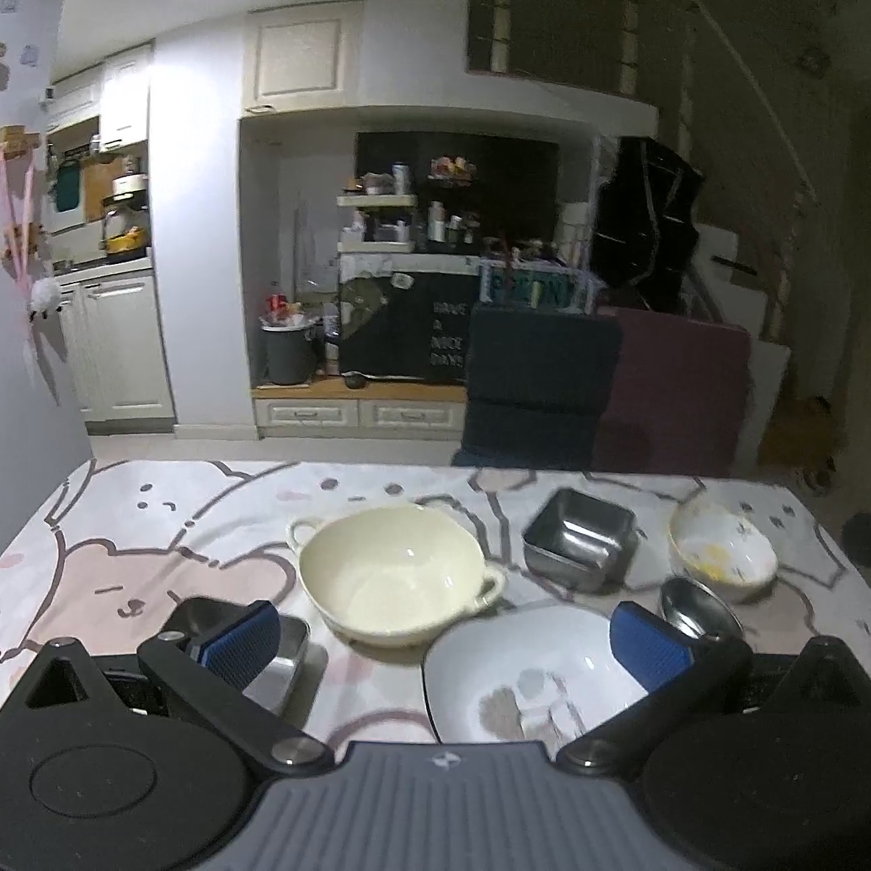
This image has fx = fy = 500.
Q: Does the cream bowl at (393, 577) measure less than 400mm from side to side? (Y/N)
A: Y
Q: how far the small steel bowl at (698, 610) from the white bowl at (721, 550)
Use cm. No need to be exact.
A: 16cm
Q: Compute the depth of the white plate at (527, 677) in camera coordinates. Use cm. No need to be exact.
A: 43cm
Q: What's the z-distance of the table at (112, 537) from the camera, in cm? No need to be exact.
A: 54cm
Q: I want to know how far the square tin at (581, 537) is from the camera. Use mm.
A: 604mm
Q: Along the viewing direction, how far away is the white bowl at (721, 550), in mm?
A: 582mm
